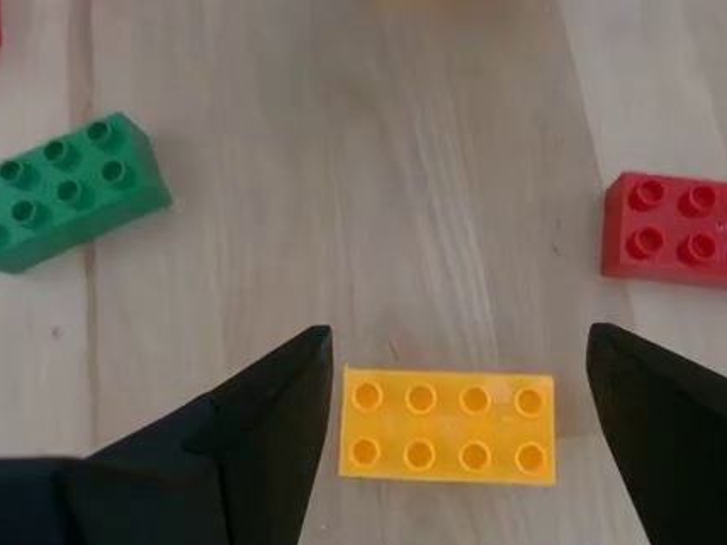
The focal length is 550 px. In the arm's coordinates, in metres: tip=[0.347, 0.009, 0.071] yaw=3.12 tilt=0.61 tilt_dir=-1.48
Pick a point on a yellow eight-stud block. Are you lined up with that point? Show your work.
Yellow eight-stud block: pixel (447, 425)
Where the gripper would land if lowered vertically: (451, 365)
Gap right in the image ≈ -0.002 m
Gap up in the image ≈ -0.018 m
Image right, in the arm's axes = (cos(yaw), sin(yaw)) = (cos(3.12), sin(3.12)) = (-1.000, 0.022)
Image up, in the arm's axes = (-sin(yaw), cos(yaw)) = (-0.022, -1.000)
Move = gap right × image right + gap up × image up = -0.002 × (-1.000, 0.022) + (-0.018) × (-0.022, -1.000) = (0.002, 0.018) m
Goal = tip + move = (0.347, 0.009) + (0.002, 0.018) = (0.349, 0.027) m
Length of the move = √(0.002² + 0.018²) = 0.018 m
Lined up (within 0.02 m)? 0.018 < 0.02, so yes
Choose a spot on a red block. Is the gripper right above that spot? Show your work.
Red block: pixel (715, 235)
Where the gripper would land if lowered vertically: (451, 365)
Gap right in the image ≈ 0.083 m
Gap up in the image ≈ 0.040 m
Image right, in the arm's axes = (cos(yaw), sin(yaw)) = (cos(3.12), sin(3.12)) = (-1.000, 0.022)
Image up, in the arm's axes = (-sin(yaw), cos(yaw)) = (-0.022, -1.000)
Move = gap right × image right + gap up × image up = 0.083 × (-1.000, 0.022) + 0.040 × (-0.022, -1.000) = (-0.084, -0.038) m
Goal = tip + move = (0.347, 0.009) + (-0.084, -0.038) = (0.263, -0.029) m
Length of the move = √((-0.084)² + (-0.038)²) = 0.092 m
Lined up (within 0.02 m)? 0.092 ≥ 0.02, so no
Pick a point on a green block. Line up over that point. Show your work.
Green block: pixel (60, 194)
Where the gripper would land if lowered vertically: (451, 365)
Gap right in the image ≈ -0.130 m
Gap up in the image ≈ 0.054 m
Image right, in the arm's axes = (cos(yaw), sin(yaw)) = (cos(3.12), sin(3.12)) = (-1.000, 0.022)
Image up, in the arm's axes = (-sin(yaw), cos(yaw)) = (-0.022, -1.000)
Move = gap right × image right + gap up × image up = -0.130 × (-1.000, 0.022) + 0.054 × (-0.022, -1.000) = (0.129, -0.057) m
Goal = tip + move = (0.347, 0.009) + (0.129, -0.057) = (0.476, -0.048) m
Length of the move = √(0.129² + (-0.057)²) = 0.141 m
Lined up before the move (within 0.02 m)? 0.141 ≥ 0.02, so no
